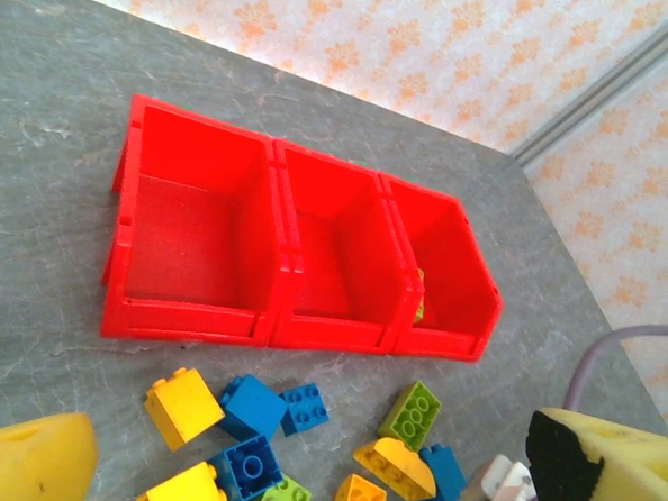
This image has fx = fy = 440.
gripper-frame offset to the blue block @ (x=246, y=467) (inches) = left by 1.6 / down by 6.6 / forward by 5.2
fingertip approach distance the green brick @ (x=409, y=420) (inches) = 8.7
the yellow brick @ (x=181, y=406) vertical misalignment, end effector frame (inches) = down by 5.1
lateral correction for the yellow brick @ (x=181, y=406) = left
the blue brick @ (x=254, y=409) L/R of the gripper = left
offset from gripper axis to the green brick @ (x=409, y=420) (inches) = right by 3.5 / down by 8.4
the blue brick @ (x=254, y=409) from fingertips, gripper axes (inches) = left by 1.5 / down by 5.9 / forward by 6.5
